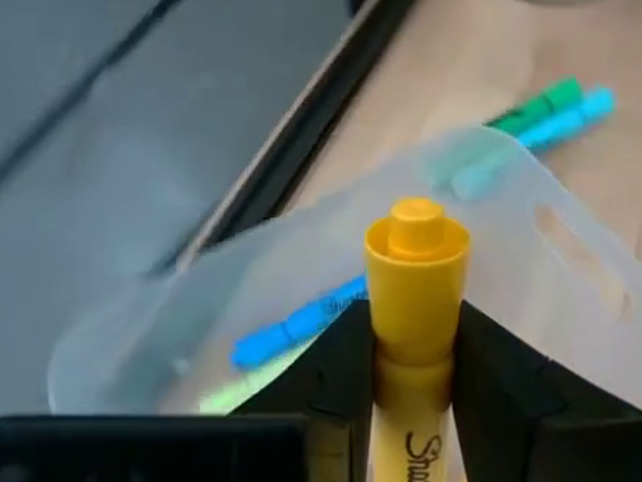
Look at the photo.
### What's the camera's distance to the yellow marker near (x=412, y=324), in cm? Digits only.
8.2

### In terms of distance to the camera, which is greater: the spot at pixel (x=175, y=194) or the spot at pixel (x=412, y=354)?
spot at pixel (x=175, y=194)

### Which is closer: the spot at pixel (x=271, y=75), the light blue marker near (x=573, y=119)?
light blue marker near (x=573, y=119)

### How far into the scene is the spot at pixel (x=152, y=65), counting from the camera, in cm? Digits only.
174.7

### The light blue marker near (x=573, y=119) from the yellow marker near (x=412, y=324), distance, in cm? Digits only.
25.4

